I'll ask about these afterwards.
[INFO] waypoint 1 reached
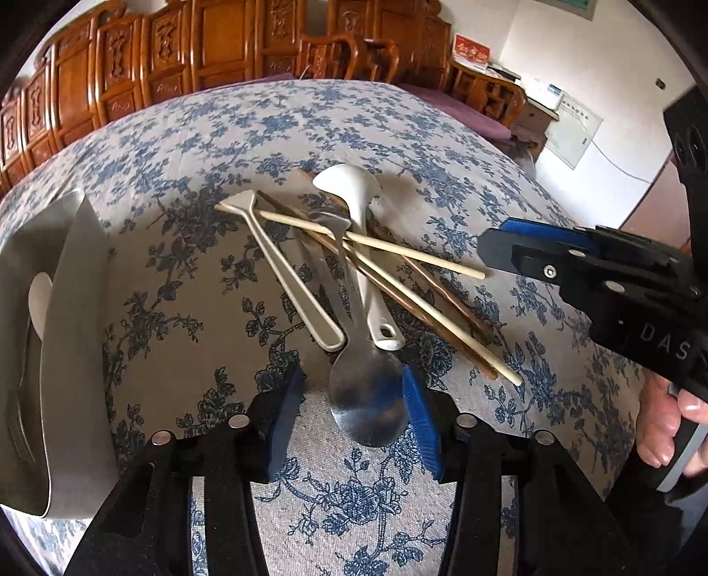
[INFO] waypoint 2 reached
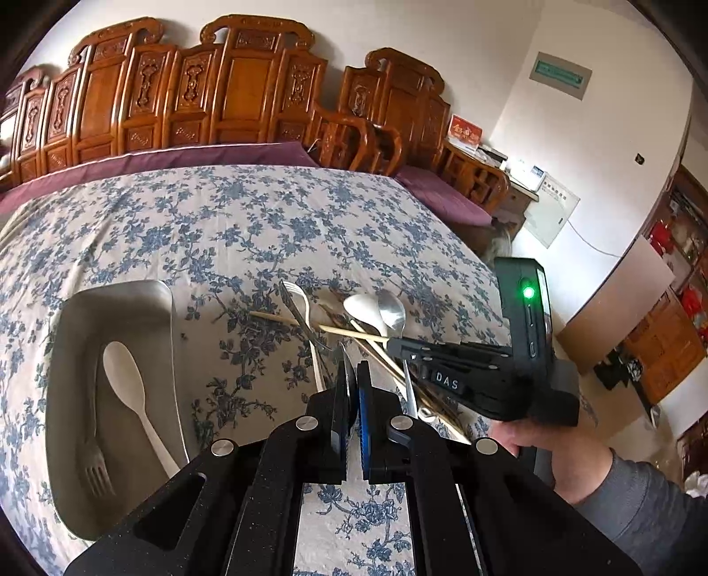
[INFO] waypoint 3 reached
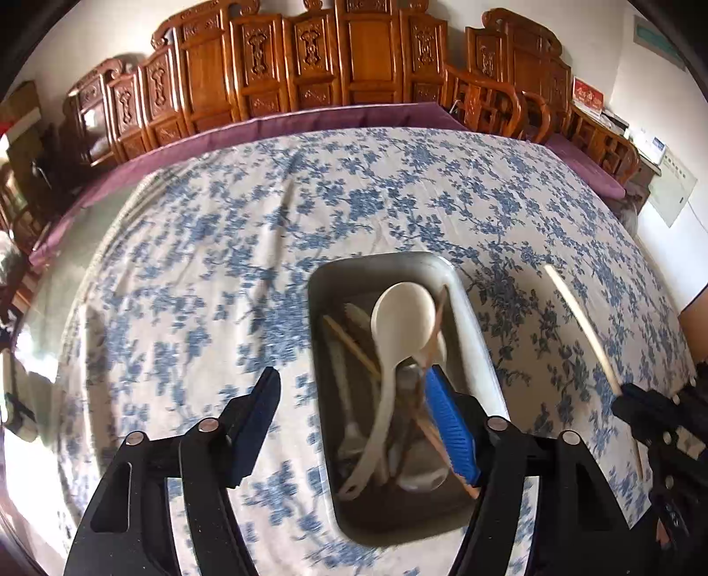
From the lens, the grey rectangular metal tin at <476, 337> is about 7.3 in away.
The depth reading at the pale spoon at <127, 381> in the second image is 6.3 in.
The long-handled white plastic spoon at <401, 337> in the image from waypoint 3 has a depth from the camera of 8.3 in.
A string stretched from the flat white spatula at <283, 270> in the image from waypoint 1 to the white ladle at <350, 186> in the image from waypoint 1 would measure 3.2 in.
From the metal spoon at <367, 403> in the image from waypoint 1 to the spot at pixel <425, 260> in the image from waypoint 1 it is 3.8 in.
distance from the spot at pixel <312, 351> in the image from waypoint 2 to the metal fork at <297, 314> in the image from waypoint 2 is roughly 2.0 in
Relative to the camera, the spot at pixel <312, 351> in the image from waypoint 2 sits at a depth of 9.6 in.
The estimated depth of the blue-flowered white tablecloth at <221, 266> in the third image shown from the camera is 11.6 in.
